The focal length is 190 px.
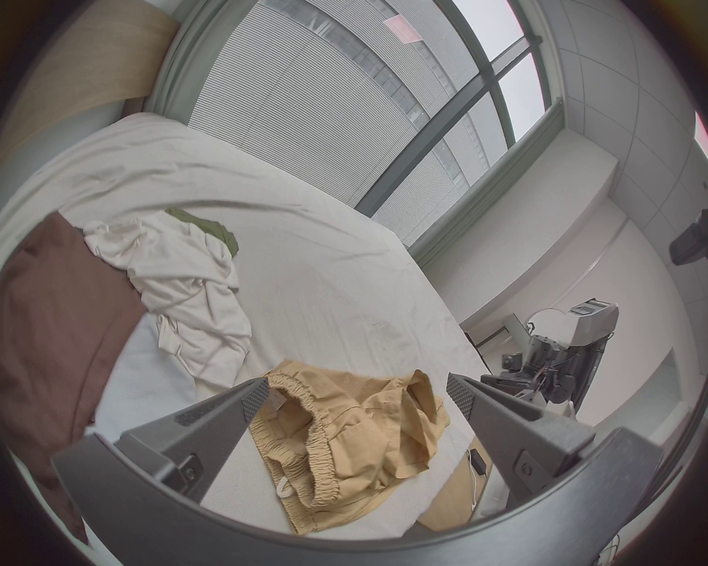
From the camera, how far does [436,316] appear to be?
0.923 metres

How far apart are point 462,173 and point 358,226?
4.149 feet

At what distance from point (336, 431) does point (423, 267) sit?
2112 mm

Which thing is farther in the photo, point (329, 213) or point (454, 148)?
point (454, 148)

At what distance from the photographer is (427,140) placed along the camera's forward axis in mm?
1143

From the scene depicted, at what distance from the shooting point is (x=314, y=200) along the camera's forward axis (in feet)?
2.961

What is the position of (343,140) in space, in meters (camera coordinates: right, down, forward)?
(-0.066, -0.949, 1.084)

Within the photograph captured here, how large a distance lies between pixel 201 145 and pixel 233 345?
2.761 feet

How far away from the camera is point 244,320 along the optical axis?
27.4cm

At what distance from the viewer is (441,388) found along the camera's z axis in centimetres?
51.3

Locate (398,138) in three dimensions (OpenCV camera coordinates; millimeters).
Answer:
(330, -1077, 1185)

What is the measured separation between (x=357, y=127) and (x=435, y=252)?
4.839 ft

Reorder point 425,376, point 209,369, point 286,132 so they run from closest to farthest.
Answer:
point 209,369 < point 425,376 < point 286,132

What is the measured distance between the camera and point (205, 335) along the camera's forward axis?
0.209 m

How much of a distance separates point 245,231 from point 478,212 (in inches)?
85.25

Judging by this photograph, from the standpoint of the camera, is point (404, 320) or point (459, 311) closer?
point (404, 320)

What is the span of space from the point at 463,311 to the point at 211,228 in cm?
216.5

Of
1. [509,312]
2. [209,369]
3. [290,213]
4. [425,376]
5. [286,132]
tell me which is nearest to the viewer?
[209,369]

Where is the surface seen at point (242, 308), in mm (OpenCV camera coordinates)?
(-193, 44, 302)

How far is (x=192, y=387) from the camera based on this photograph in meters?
0.170

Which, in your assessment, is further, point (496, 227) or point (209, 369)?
point (496, 227)

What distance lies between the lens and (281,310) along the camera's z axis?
0.359 metres

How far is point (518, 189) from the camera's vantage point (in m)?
1.541
